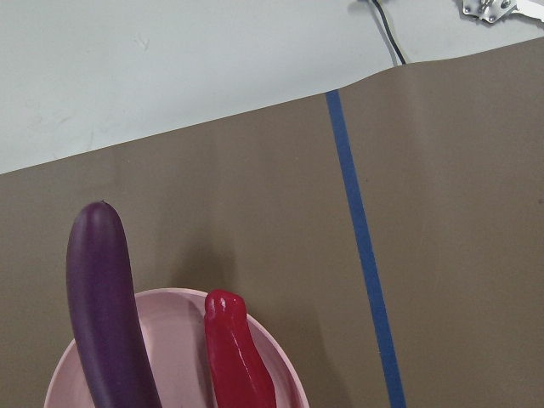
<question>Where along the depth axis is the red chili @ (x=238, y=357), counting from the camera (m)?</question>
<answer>0.249 m.</answer>
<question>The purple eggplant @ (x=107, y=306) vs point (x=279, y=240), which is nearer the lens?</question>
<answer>The purple eggplant @ (x=107, y=306).</answer>
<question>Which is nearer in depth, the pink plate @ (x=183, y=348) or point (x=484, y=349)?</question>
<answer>Point (x=484, y=349).</answer>
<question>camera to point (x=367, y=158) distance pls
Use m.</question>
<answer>0.296 m.</answer>
